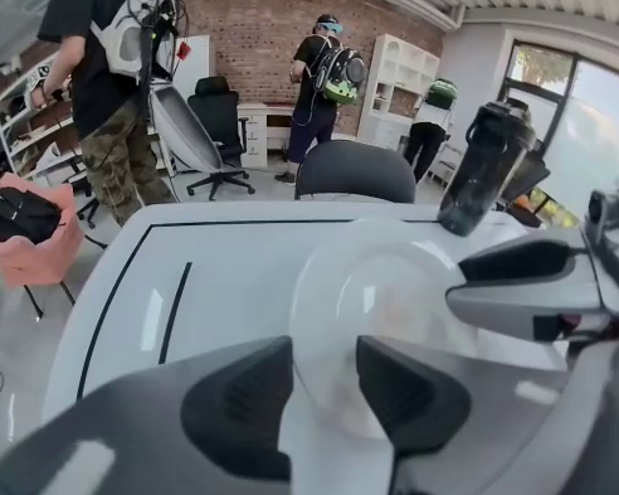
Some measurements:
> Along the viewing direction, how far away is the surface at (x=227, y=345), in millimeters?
Its depth is about 127 millimeters.
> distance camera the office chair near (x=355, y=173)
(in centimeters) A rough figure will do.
About 59 centimeters from the camera.
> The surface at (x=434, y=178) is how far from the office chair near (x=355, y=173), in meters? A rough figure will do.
I get 2.77 meters.
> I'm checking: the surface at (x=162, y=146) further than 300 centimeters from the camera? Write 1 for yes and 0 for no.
0
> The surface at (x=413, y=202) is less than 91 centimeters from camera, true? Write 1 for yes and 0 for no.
1
